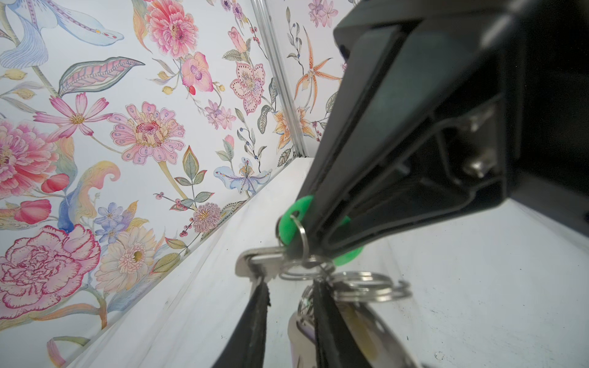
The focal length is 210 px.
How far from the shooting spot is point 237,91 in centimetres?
67.2

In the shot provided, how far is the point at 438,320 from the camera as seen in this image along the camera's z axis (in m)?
0.267

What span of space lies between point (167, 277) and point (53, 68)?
44.7 centimetres

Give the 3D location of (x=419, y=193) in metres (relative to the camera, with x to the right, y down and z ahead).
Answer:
(0.051, 0.006, 0.083)

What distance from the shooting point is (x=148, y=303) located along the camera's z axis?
0.443 metres

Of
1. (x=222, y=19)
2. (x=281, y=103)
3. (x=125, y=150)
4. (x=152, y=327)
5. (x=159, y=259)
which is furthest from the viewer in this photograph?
(x=281, y=103)

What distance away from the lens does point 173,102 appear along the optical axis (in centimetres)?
52.9

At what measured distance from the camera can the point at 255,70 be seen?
2.361ft

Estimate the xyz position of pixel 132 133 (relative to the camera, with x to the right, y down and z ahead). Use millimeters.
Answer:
(-360, -95, 467)

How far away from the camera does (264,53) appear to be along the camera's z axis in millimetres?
744

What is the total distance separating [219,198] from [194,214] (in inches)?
3.32

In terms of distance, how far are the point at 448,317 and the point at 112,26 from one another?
0.759 meters

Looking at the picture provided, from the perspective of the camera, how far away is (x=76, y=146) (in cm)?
40.2

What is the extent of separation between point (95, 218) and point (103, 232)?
0.034 m

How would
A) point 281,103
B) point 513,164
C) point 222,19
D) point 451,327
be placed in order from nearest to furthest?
point 513,164, point 451,327, point 222,19, point 281,103

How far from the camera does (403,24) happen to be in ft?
0.200

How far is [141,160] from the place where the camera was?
0.484 metres

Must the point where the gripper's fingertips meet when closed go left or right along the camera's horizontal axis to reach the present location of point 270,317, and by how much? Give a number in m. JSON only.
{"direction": "left", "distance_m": 0.033}

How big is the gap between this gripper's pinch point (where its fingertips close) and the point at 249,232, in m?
0.465

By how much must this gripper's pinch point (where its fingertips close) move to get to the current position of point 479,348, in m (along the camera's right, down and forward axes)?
(0.214, 0.129, 0.140)

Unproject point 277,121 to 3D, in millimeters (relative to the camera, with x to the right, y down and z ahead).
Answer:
(-54, -209, 817)

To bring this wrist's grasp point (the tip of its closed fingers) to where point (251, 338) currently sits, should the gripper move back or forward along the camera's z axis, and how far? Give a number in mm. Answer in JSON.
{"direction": "back", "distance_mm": 30}

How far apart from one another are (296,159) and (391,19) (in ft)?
2.549

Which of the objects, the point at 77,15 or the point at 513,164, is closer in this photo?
the point at 513,164

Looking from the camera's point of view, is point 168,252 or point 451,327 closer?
point 451,327

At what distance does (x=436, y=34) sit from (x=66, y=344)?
2.277 feet

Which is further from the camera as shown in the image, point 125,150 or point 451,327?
point 125,150
